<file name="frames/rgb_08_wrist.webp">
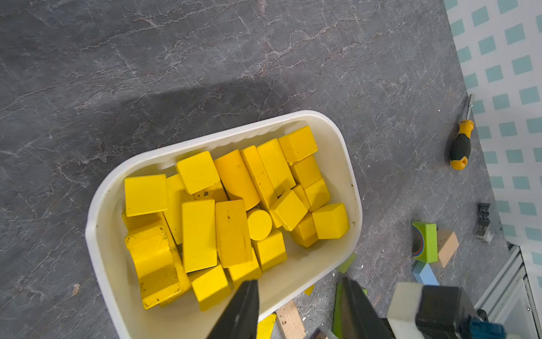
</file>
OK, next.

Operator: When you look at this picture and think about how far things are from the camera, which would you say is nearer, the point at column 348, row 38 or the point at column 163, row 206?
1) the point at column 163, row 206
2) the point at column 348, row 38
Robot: 1
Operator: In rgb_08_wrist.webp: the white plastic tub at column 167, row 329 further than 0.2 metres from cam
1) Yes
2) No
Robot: 1
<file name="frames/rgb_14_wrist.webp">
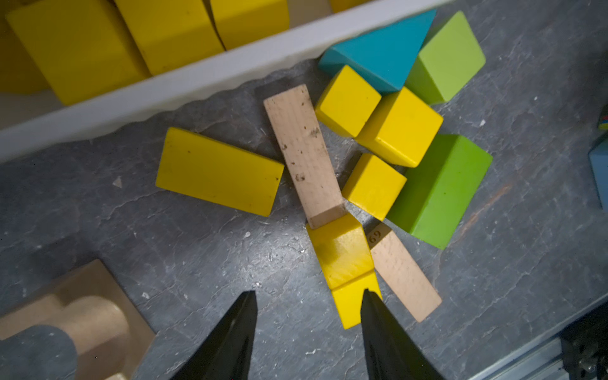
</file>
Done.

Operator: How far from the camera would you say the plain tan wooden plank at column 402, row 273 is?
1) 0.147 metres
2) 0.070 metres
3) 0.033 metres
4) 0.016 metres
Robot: 1
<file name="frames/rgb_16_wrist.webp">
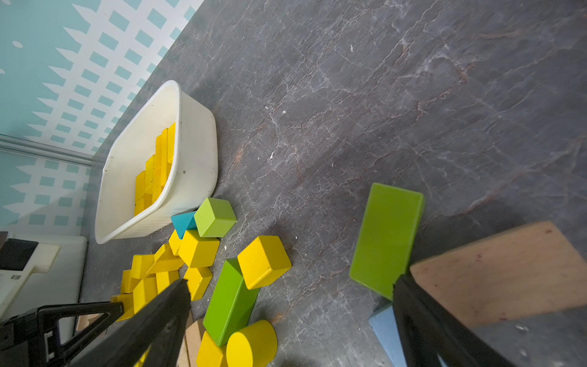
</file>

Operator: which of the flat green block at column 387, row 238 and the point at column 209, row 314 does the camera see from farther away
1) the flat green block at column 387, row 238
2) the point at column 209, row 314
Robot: 2
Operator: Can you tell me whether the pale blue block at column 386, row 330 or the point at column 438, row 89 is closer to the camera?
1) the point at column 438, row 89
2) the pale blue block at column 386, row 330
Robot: 2
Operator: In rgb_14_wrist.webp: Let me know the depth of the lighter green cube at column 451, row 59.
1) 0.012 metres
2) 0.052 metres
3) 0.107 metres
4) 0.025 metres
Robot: 3
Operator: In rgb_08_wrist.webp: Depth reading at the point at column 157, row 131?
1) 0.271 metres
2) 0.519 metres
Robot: 1
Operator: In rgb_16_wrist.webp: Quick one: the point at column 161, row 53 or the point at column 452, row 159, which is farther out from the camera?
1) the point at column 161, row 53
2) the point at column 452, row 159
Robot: 1
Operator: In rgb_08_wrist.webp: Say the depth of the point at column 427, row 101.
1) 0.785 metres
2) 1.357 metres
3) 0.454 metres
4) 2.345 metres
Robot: 3
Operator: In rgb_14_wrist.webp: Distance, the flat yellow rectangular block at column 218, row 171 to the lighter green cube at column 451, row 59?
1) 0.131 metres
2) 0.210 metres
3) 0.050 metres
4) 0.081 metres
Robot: 1
